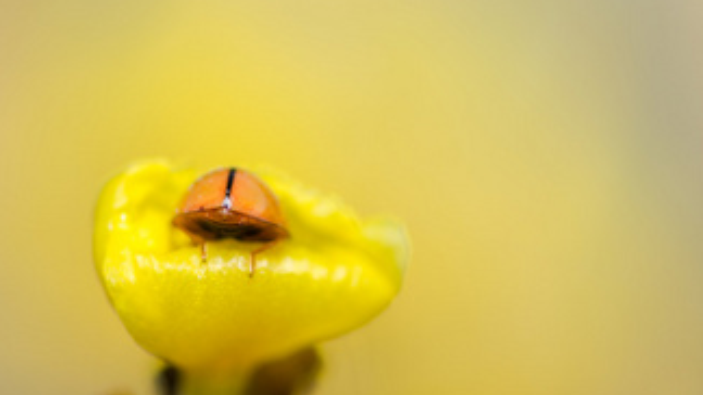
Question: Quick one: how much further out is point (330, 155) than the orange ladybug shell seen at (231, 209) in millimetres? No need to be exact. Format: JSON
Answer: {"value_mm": 35}

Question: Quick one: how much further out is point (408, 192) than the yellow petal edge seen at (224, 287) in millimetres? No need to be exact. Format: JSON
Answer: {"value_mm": 32}

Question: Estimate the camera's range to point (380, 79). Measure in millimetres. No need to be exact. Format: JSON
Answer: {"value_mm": 103}

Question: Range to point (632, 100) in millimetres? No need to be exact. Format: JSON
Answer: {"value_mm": 98}

